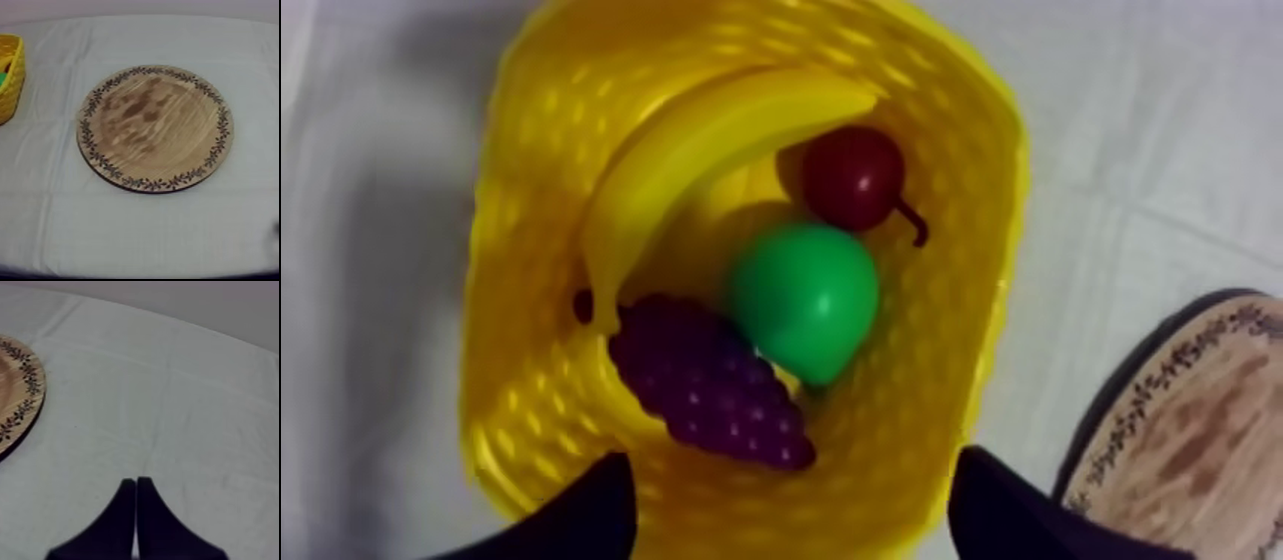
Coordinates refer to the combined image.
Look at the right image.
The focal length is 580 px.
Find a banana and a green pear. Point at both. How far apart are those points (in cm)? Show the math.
Banana: at (686, 155), depth ≈ 23.9 cm
Green pear: at (803, 298), depth ≈ 24.0 cm
Offset in the image plane ≈ 7.8 cm
Depth offset = 24.0 − 23.9 = 0.1 cm
Straight-line distance = √(offset in the image plane² + depth offset²) = √(7.8² + 0.1²) = 7.8 cm
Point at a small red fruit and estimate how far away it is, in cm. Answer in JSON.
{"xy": [851, 174], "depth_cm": 24.6}
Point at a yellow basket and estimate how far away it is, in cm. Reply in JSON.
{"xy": [520, 224], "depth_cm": 19.3}
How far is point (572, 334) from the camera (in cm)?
25.9
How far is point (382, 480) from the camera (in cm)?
29.1
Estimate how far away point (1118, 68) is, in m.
0.28
